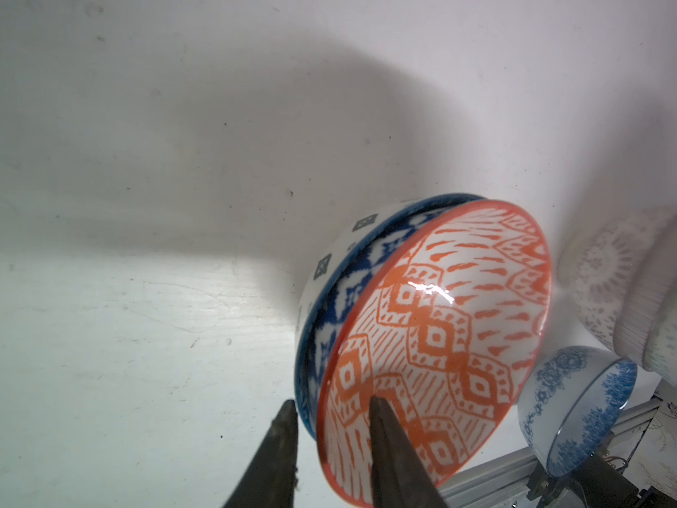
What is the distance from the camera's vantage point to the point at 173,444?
15.2 cm

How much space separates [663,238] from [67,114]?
309mm

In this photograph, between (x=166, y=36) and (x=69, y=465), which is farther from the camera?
(x=69, y=465)

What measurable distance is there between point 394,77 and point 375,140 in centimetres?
2.7

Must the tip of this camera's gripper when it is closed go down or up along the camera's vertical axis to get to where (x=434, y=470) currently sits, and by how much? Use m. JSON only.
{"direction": "down", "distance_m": 0.043}

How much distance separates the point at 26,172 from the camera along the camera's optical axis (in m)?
0.094

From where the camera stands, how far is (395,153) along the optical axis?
146 mm

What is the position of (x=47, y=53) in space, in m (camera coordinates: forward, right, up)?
(0.087, -0.090, 0.059)

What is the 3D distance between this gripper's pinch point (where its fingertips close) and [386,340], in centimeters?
6.2

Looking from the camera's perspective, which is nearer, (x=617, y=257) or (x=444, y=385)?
(x=444, y=385)

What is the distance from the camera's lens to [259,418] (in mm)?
171

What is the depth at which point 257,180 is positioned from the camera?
0.408ft

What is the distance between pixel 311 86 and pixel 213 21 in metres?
0.040

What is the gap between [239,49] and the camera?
0.106 metres

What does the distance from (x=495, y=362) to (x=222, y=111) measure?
166mm

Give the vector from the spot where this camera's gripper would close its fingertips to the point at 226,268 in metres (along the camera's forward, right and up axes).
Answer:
(0.036, -0.052, 0.043)

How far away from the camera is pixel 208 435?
160 mm

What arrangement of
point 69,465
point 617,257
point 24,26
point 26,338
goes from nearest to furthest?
point 24,26 → point 26,338 → point 69,465 → point 617,257

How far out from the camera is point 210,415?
156mm

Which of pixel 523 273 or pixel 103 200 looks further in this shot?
pixel 523 273

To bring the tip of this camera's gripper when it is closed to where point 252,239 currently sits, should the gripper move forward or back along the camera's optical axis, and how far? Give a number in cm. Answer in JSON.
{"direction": "forward", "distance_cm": 3.7}

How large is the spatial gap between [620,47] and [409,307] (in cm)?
21.9

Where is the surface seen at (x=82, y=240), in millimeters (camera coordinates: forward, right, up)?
(107, -96, 5)

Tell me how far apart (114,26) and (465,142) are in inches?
6.37

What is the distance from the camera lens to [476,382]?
14.8cm

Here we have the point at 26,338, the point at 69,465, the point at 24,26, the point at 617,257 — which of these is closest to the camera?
the point at 24,26

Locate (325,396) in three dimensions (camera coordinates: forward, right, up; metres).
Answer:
(0.080, -0.004, -0.037)
